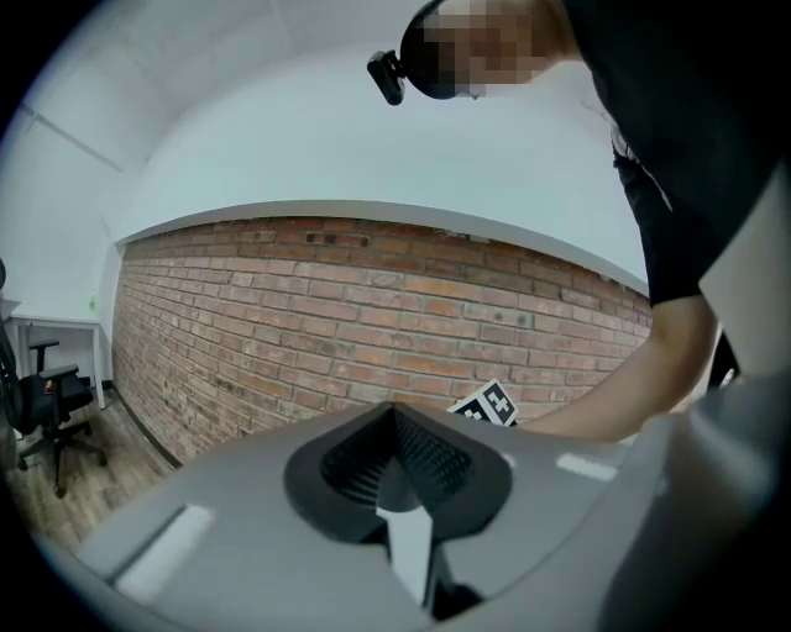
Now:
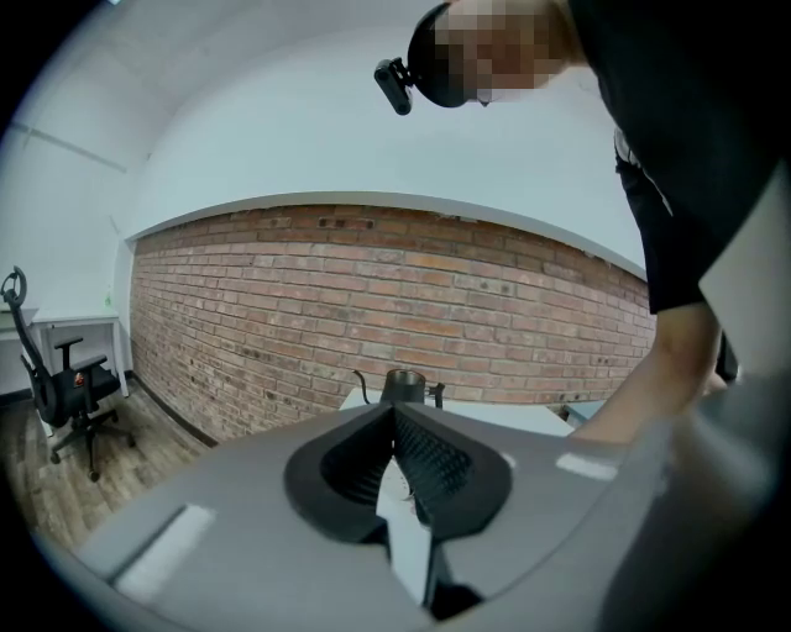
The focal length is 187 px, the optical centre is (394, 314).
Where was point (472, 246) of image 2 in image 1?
[484, 269]
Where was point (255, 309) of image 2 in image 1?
[229, 334]
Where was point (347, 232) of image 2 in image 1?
[338, 250]
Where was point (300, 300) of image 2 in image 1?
[280, 328]
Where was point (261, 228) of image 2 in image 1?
[242, 242]
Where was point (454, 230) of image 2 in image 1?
[463, 250]
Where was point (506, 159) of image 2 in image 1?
[521, 172]
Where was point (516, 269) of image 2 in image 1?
[532, 297]
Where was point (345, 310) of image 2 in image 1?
[331, 343]
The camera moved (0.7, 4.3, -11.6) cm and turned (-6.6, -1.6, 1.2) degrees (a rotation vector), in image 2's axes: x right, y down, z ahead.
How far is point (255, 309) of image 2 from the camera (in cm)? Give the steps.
In image 1: (229, 334)
Lens distortion: too large to triangulate
Estimated depth: about 69.8 cm
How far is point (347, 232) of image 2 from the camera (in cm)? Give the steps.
In image 1: (338, 250)
Lens distortion: small
With the camera's turn undone = (338, 250) rotated by (6.6, 1.6, -1.2) degrees = (340, 227)
Shift in x = 340 - 347 = -7 px, too small to triangulate
Estimated depth: about 65.9 cm
